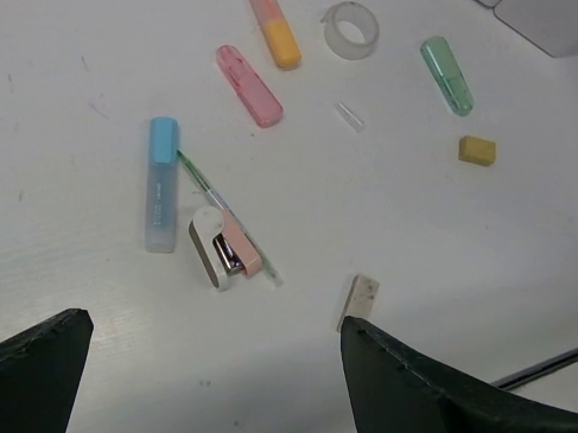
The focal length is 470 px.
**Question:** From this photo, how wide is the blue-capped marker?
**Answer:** Approximately 2.5 centimetres.

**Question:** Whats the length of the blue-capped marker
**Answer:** Approximately 11.4 centimetres.

